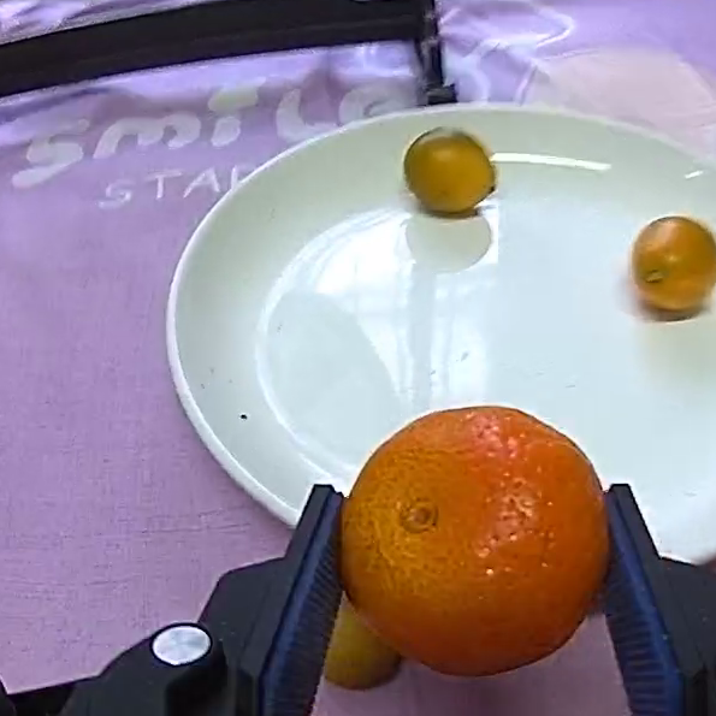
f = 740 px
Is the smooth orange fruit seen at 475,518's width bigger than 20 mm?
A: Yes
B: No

A

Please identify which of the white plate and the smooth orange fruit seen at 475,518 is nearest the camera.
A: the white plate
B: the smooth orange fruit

B

